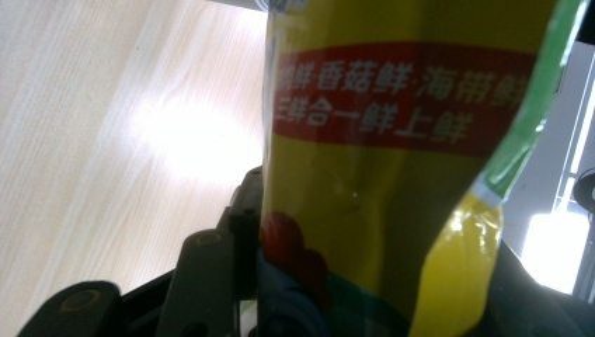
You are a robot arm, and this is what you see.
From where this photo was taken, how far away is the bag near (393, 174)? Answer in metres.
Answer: 0.056 meters
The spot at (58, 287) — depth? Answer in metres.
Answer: 0.205 meters
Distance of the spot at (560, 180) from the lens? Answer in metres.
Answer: 1.619 meters
